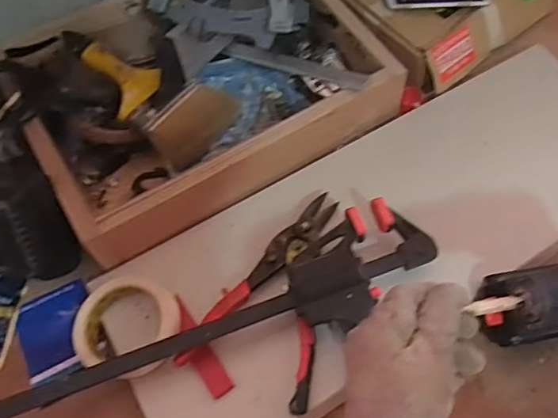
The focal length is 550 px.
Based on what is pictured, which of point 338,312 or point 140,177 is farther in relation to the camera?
point 140,177

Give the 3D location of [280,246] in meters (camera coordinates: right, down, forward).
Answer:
(0.004, 0.041, 0.608)

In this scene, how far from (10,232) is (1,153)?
0.10 meters

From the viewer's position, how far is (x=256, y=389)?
1.826 ft

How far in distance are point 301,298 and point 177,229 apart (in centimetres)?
17.3

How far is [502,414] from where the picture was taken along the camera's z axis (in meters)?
0.56

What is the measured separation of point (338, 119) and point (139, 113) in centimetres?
22.5

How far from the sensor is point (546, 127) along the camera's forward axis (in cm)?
73.9

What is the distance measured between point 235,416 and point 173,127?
312 millimetres

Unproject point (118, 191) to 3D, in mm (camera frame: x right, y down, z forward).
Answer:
(-186, -21, 675)

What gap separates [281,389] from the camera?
55.0 cm

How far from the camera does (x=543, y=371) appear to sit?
0.56 metres

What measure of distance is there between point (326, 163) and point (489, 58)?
0.30 metres

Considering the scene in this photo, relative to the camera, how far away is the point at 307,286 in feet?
1.84

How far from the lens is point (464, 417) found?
22.10 inches

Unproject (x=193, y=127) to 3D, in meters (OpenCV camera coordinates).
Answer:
(-0.093, -0.094, 0.631)

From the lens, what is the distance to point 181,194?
0.62 meters

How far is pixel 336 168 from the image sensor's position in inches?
35.87

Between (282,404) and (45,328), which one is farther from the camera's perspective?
(45,328)

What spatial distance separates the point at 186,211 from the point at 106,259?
9.6 centimetres
